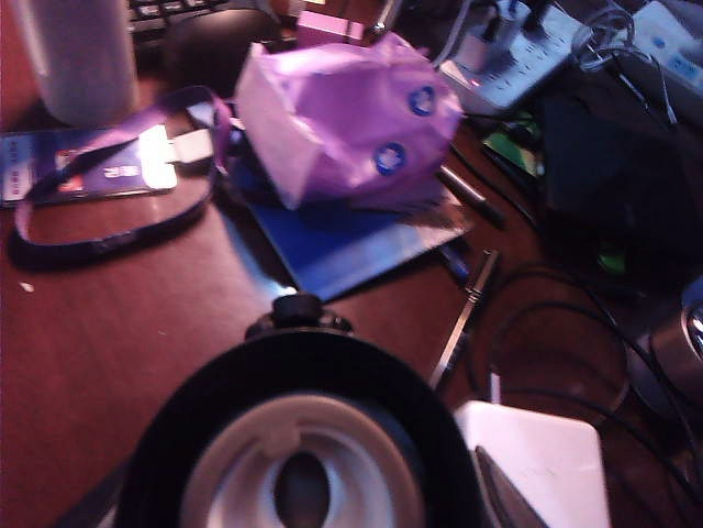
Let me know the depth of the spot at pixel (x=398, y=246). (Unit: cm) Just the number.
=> 36.1
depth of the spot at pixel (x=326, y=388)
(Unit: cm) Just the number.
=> 9.4
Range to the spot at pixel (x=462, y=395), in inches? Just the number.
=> 12.5
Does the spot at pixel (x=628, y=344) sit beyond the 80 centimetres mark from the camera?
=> no
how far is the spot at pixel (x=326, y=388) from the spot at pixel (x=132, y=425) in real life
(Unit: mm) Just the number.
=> 214
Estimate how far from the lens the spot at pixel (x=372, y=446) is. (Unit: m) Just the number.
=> 0.086
